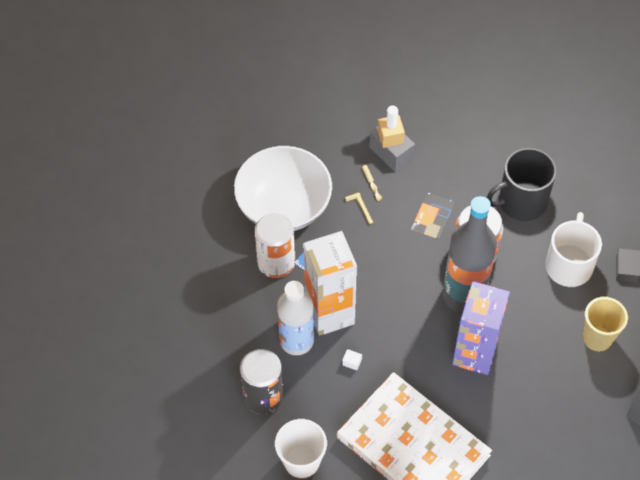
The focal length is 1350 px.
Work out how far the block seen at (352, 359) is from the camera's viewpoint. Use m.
The camera is 2.30 meters from the block seen at (352, 359).
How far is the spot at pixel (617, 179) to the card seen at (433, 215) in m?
Around 0.35 meters, point to point.
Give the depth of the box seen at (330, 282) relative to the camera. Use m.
The depth is 2.19 meters.
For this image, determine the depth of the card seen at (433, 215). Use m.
Close to 2.47 meters.
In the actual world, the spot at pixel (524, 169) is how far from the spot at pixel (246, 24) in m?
I'd say 0.64 meters.
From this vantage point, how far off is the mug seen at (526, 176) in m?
The depth is 2.49 meters.
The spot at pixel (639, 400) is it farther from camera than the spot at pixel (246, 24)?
Nope
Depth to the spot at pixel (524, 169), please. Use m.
Close to 2.47 meters.
